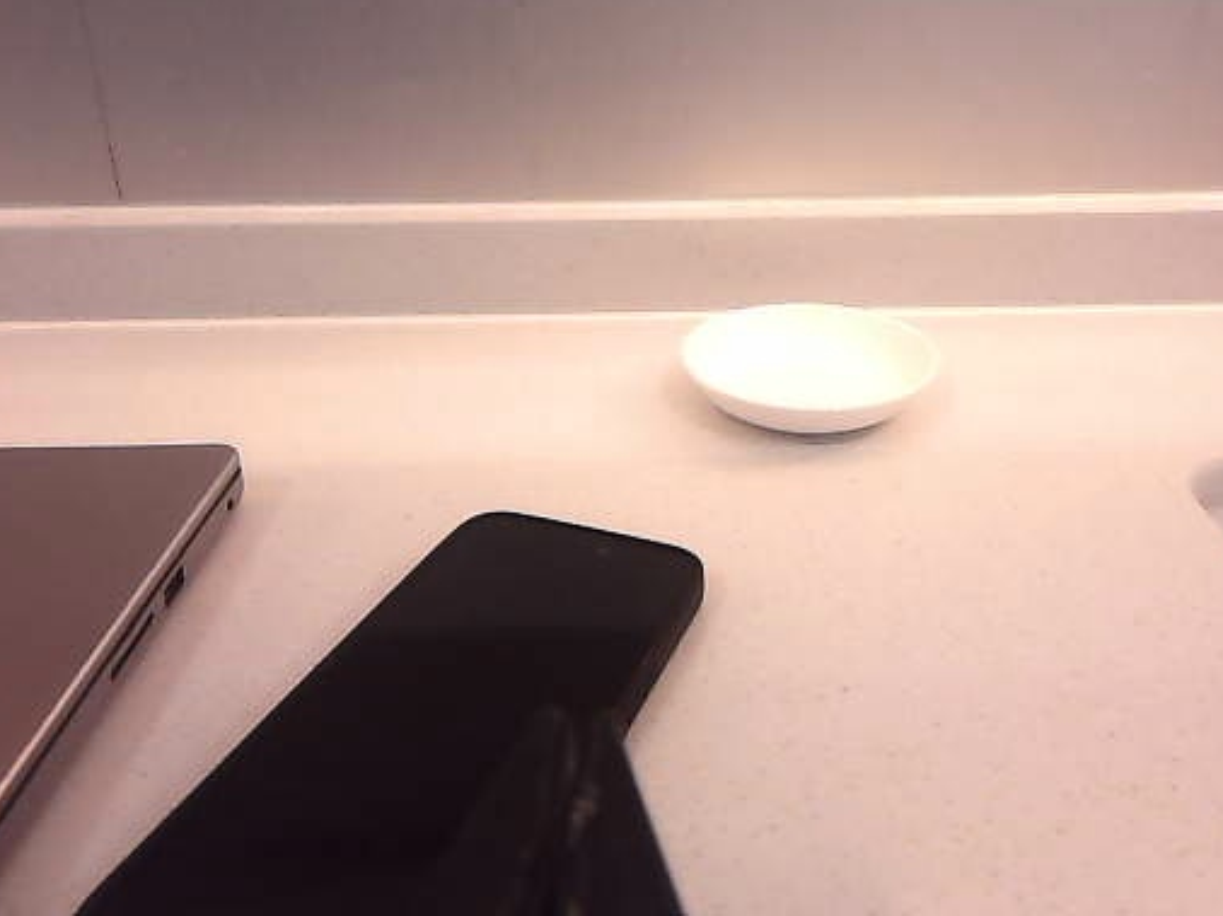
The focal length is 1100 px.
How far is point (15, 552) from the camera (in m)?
0.311
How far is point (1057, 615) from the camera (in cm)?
31.7
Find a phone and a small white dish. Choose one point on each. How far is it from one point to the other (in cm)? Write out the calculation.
Phone: pixel (532, 615), depth ≈ 30.0 cm
Small white dish: pixel (784, 366), depth ≈ 46.1 cm
Gap across the image ≈ 10.4 cm
Depth gap = 46.1 - 30.0 = 16.1 cm
Total distance = sqrt(gap across the image^2 + depth gap^2) = sqrt(10.4^2 + 16.1^2) = 19.2 cm
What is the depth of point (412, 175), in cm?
51.8
